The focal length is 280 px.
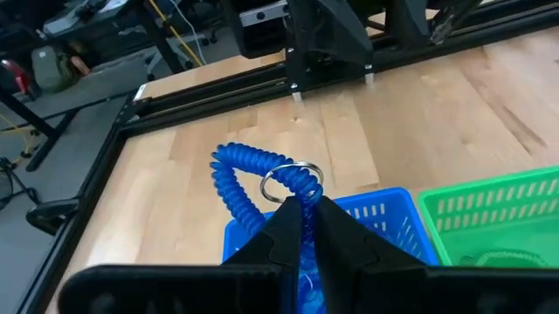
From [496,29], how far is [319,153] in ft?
0.963

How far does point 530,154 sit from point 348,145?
0.572 feet

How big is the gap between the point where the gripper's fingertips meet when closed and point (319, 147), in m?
0.245

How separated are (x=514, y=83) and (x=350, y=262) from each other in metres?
0.385

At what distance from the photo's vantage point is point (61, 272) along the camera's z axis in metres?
0.333

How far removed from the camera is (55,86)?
297.2cm

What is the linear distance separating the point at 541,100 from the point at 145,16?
1867 mm

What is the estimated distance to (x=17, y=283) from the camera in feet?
4.763

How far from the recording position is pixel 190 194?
1.181 ft

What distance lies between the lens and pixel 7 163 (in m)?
1.897

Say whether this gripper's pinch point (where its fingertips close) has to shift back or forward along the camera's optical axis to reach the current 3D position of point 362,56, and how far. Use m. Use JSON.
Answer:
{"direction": "forward", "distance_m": 0.055}

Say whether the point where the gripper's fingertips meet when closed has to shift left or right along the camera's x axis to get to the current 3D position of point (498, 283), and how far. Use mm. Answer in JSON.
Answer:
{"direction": "right", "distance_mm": 18}

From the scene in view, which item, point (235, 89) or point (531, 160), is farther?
point (235, 89)

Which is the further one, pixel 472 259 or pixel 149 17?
pixel 149 17

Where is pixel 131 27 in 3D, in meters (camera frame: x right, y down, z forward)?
(-1.243, -1.095, 2.313)

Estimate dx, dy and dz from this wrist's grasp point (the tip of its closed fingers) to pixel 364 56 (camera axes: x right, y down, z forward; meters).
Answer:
(0.038, -0.079, 0.054)

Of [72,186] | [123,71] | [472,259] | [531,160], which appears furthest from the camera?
[123,71]

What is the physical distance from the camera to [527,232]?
223mm

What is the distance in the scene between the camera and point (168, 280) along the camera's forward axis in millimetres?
35

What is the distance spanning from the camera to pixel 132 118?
1.616 feet

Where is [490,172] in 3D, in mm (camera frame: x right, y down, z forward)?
(199, 12, 267)

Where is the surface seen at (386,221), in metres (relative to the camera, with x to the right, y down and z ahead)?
(0.090, 0.054, 0.243)

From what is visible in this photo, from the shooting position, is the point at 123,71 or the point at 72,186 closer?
the point at 72,186

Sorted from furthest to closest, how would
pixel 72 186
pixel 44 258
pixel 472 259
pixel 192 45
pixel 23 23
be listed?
1. pixel 192 45
2. pixel 72 186
3. pixel 23 23
4. pixel 44 258
5. pixel 472 259

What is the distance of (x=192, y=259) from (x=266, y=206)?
96mm

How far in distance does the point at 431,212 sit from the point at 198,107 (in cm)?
37.0

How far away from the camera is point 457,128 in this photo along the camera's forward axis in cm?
31.0
